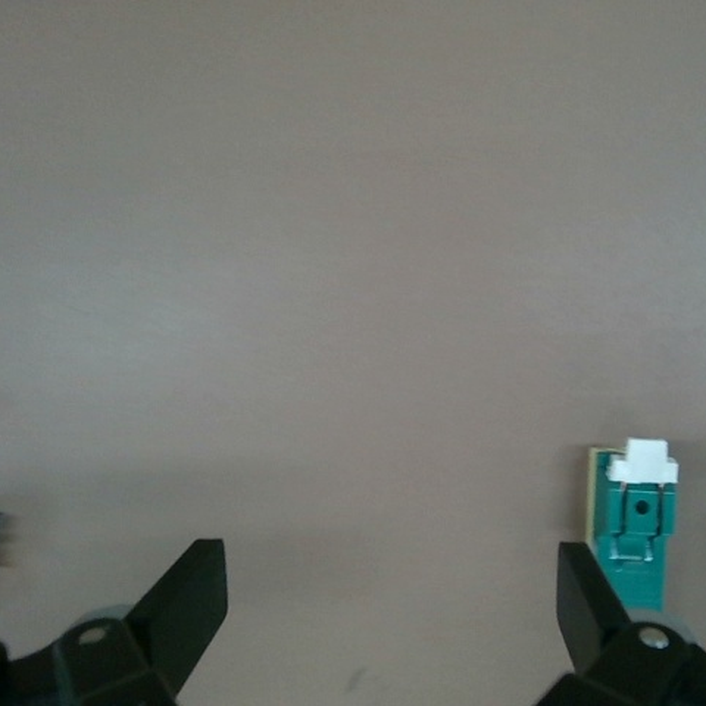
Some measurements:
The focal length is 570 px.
Would the gripper have to move left or right to meet the load switch at pixel column 637, row 530?
A: left
B: right

B

How much approach distance remains between the fingertips and the load switch at pixel column 637, row 530?
A: 18.3 centimeters
B: 4.7 centimeters
C: 9.3 centimeters

A

